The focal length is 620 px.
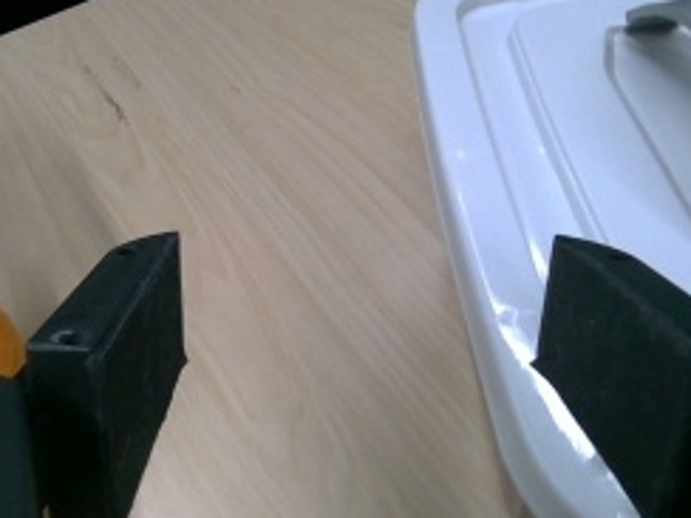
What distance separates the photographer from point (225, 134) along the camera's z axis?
415mm

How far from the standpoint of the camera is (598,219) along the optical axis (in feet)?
0.57

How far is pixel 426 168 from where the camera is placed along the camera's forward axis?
379mm

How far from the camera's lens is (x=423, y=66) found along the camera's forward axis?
219 millimetres

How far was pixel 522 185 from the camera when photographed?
0.603 feet

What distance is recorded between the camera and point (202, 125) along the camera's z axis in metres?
0.42

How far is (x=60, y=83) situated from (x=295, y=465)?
37.1cm

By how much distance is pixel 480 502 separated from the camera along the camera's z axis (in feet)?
0.84

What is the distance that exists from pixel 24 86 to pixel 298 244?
0.978ft

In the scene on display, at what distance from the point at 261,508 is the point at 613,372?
0.21m

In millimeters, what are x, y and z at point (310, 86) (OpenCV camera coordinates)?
(-26, -126, 442)

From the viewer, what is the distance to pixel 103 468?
70 millimetres

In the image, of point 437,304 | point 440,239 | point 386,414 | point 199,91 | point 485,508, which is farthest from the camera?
point 199,91

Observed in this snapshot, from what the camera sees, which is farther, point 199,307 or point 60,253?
point 60,253

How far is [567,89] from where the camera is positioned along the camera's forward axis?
20.9cm

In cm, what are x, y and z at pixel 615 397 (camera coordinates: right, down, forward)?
(3.5, 1.8, 8.5)

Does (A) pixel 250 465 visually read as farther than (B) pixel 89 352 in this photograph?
Yes

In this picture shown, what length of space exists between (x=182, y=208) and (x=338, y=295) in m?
0.12

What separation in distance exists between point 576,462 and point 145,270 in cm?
8.7

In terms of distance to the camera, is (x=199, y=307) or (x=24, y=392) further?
(x=199, y=307)

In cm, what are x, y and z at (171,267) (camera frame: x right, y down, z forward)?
(-2.7, 0.1, 9.3)

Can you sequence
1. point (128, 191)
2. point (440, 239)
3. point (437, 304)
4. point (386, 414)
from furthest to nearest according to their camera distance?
point (128, 191) → point (440, 239) → point (437, 304) → point (386, 414)

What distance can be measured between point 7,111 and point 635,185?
1.482 ft
